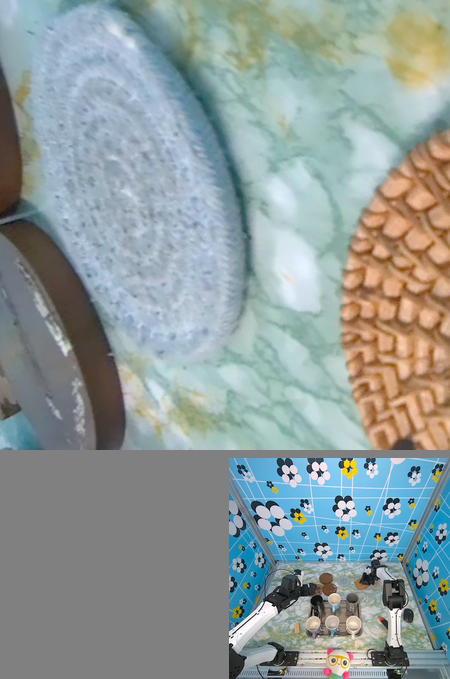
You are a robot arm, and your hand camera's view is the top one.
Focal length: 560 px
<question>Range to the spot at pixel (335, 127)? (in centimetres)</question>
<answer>12.0 centimetres.</answer>
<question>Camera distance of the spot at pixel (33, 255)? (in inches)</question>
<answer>About 10.8 inches.</answer>
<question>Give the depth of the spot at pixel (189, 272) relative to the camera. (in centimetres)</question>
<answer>Approximately 17.7 centimetres.</answer>
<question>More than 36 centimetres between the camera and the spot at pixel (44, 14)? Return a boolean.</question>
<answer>False</answer>
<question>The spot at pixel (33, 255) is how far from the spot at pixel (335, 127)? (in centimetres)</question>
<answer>It's about 18.1 centimetres.</answer>
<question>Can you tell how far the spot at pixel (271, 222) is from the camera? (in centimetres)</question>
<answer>The spot at pixel (271, 222) sits about 15.0 centimetres away.</answer>
